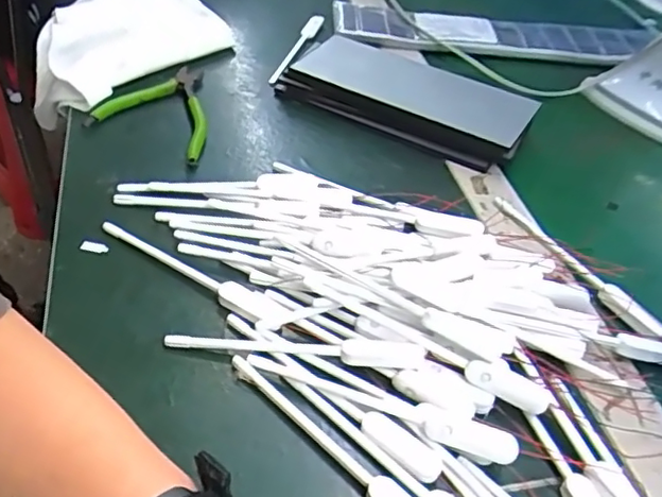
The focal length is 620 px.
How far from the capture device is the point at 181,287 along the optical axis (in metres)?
0.39

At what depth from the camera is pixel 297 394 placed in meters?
0.34

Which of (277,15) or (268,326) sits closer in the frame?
(268,326)

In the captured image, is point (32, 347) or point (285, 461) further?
point (285, 461)

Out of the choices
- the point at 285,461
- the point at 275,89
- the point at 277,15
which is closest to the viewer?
the point at 285,461

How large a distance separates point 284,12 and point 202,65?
0.16 metres

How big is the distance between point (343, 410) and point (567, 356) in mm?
136

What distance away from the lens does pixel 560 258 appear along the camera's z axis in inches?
16.85

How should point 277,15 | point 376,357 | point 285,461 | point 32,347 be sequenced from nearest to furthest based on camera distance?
point 32,347 < point 285,461 < point 376,357 < point 277,15

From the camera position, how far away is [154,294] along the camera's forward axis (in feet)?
1.25

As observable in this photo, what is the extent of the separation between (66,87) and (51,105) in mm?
28

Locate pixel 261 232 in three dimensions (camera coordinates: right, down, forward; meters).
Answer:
(-0.046, -0.011, 0.414)

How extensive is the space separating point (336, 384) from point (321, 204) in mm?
142

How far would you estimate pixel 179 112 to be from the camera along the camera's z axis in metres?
0.53

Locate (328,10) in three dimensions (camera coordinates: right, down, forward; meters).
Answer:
(-0.003, -0.253, 0.665)

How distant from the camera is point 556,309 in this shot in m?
0.38

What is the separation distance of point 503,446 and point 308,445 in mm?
96

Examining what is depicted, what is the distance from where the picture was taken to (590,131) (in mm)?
586

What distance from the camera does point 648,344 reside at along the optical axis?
1.256 ft

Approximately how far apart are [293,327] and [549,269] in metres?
0.17

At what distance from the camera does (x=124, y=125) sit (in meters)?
0.51

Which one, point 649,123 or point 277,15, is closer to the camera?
point 649,123

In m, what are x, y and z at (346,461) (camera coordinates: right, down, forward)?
(0.008, 0.107, 0.315)
